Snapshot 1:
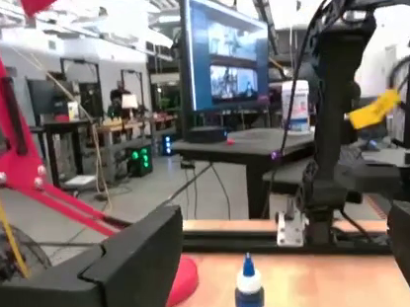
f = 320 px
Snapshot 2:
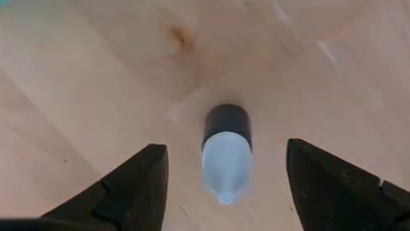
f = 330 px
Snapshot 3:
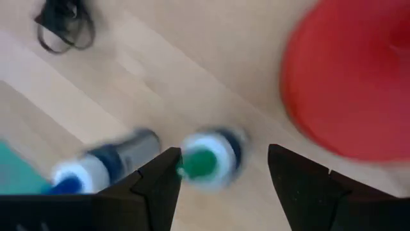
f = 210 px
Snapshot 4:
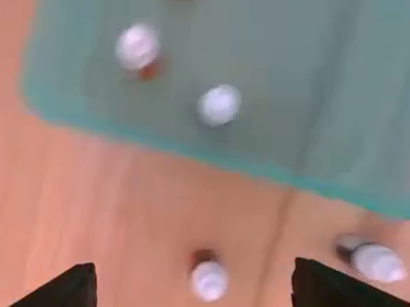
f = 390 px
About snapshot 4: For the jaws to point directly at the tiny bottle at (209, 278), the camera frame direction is down.
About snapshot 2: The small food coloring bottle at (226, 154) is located 0.6cm from the end effector's fingertips.
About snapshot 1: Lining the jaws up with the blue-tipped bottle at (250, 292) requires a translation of 1.5cm to the left and 22.0cm down.
